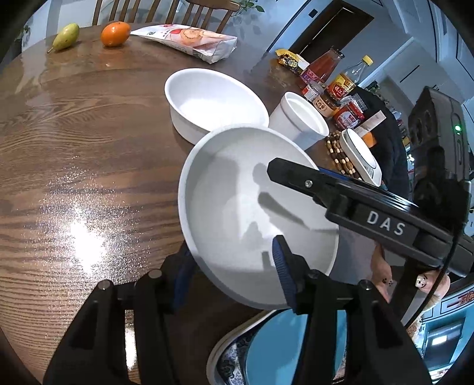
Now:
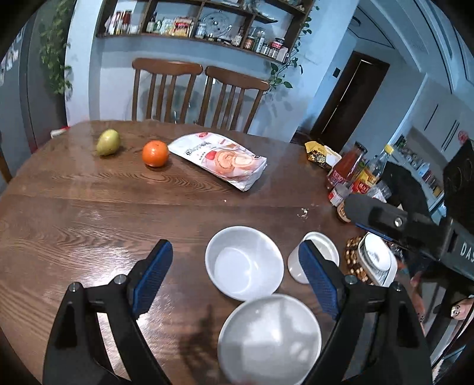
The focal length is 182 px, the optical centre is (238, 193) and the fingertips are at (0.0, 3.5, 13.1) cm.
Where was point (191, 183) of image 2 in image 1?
[153, 55]
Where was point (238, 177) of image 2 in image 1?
[206, 45]
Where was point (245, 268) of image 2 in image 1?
[218, 112]
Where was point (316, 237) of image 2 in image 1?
[295, 101]
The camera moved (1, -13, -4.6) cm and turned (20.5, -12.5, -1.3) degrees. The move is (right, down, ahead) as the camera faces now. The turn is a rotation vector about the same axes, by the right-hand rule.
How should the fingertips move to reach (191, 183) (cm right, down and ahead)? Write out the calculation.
Match in image 1: (153, 55)
Lens distortion: too large to triangulate
Depth ~ 37.3 cm
Right of the camera = (x - centre x) * depth / focal length = (191 - 238) * 37.3 / 182 = -9.6 cm
Down from the camera = (y - centre y) * depth / focal length = (183 - 193) * 37.3 / 182 = -2.0 cm
From the fingertips = (right, down, depth) - fingertips = (-9.6, -2.0, 37.3) - (0.0, 3.5, 13.1) = (-9.6, -5.5, 24.2) cm
Would the fingertips close on that exact spot? no
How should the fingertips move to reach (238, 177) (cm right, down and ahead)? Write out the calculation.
Match in image 1: (206, 45)
Lens distortion: too large to triangulate
Depth ~ 37.0 cm
Right of the camera ~ 0.2 cm
Down from the camera ~ -3.1 cm
From the fingertips = (right, down, depth) - fingertips = (0.2, -3.1, 37.0) - (0.0, 3.5, 13.1) = (0.2, -6.6, 23.9) cm
Would the fingertips close on that exact spot? no
